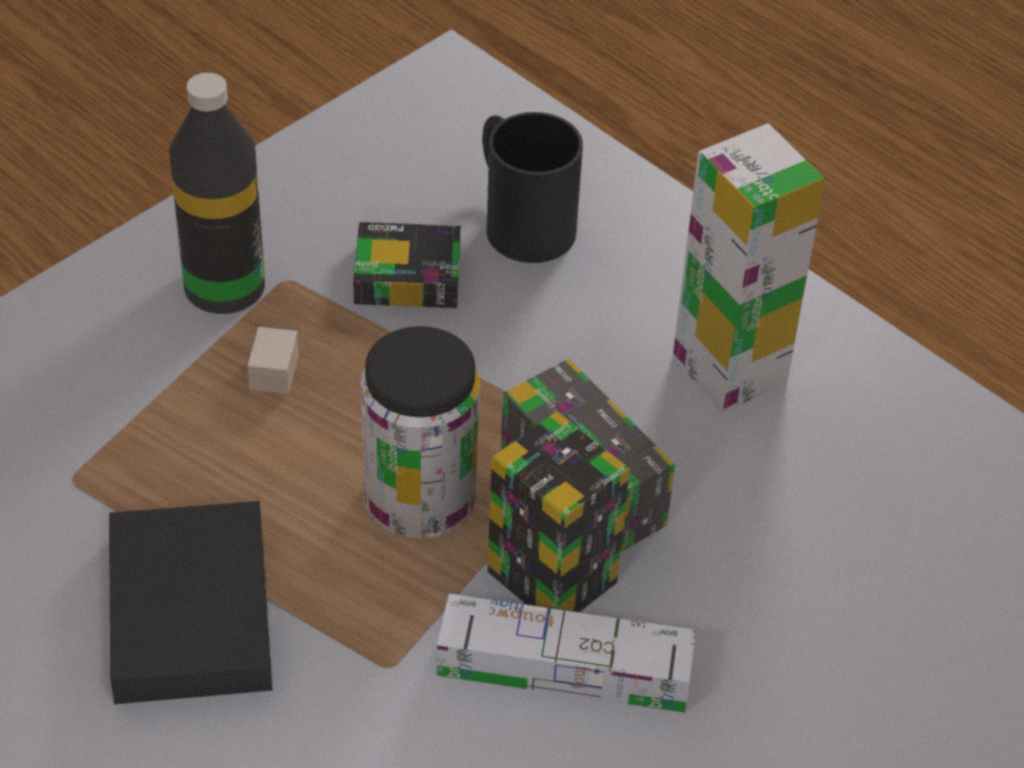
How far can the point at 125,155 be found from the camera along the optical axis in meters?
3.036

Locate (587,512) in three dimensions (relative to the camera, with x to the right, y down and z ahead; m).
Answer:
(0.053, 0.090, 1.543)

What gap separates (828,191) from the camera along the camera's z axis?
9.955 ft

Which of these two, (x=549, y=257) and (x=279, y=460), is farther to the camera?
(x=549, y=257)

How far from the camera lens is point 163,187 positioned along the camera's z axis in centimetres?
299.6

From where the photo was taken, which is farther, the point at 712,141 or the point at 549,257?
the point at 712,141

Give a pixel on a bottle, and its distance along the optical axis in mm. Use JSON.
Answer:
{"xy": [217, 202], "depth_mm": 1733}

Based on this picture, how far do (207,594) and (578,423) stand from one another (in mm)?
302

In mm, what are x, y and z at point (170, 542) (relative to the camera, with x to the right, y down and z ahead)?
(-251, 116, 1624)

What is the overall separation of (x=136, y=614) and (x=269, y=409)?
0.787 feet

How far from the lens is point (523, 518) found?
1568mm

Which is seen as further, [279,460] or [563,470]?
[279,460]

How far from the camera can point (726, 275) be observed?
1.678m

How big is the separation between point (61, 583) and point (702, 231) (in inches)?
21.58

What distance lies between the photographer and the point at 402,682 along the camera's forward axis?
1586mm

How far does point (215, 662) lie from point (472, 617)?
0.604 ft

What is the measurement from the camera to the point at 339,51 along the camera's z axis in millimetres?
3201

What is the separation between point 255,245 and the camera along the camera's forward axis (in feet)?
5.882
